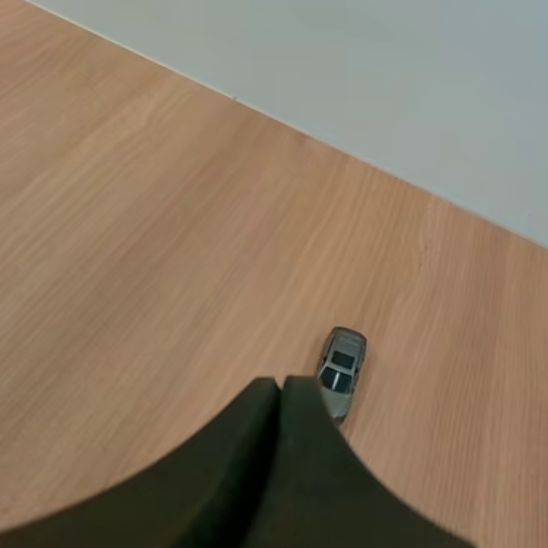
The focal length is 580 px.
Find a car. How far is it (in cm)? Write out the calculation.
Position in the image: (343, 349)
Opposite edges: (318, 368), (358, 380)
Size in pixels = √((358 − 318)² + (380 − 368)²) = 42 px
Real size ≈ 2.5 cm
Depth = focal length × real size ÷ size in pixels = 580 × 2.5 ÷ 42 = 34.5 cm
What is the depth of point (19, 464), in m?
0.276
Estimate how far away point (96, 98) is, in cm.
47.3
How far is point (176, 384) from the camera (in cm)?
33.0
